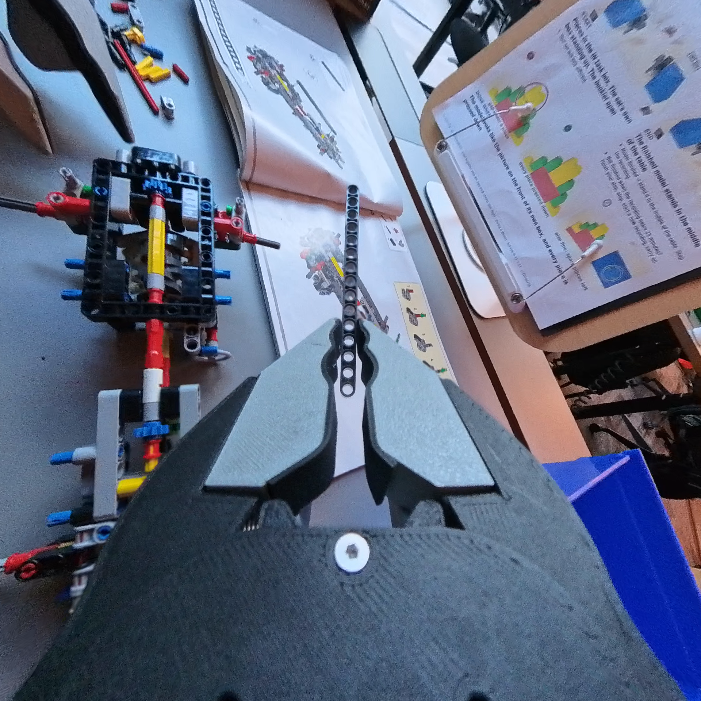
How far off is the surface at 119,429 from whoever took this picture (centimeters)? Approximately 13.3 cm
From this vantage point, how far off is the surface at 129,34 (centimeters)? Approximately 24.0 cm
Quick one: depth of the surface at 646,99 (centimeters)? Approximately 27.5 cm
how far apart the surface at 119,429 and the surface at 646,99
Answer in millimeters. Approximately 489 mm
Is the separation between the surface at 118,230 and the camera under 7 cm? No
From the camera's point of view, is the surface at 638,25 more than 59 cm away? No
